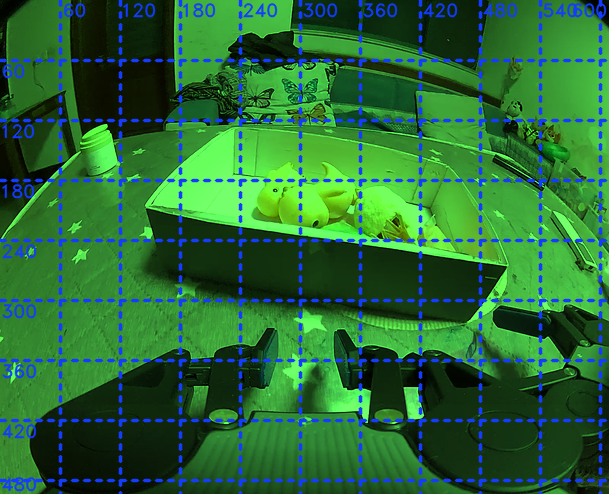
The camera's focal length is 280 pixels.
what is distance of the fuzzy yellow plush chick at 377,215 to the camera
24.1 centimeters.
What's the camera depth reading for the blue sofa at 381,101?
167.5 centimeters.
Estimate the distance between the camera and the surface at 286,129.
52.3 centimeters.
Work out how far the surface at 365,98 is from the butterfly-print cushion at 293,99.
58.5 centimeters.
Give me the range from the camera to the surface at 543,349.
20.2 centimeters.
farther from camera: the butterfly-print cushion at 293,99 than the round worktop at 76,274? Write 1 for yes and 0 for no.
1
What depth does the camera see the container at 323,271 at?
20.0 centimeters.
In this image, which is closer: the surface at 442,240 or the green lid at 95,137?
The surface at 442,240.
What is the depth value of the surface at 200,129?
51.3 centimeters.
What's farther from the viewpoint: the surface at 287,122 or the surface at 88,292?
The surface at 287,122.
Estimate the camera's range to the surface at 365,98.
165.1 centimeters.
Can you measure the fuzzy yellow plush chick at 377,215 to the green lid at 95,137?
45.2 centimeters.
